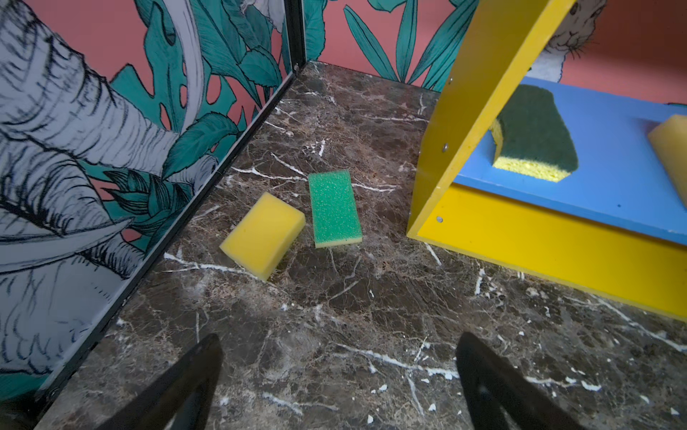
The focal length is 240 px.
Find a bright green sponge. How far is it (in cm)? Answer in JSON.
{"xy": [335, 212], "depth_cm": 36.0}
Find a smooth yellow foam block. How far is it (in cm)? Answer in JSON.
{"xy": [256, 245], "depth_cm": 31.9}
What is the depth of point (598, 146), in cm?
26.7
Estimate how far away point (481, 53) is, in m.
0.226
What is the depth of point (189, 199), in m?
0.438
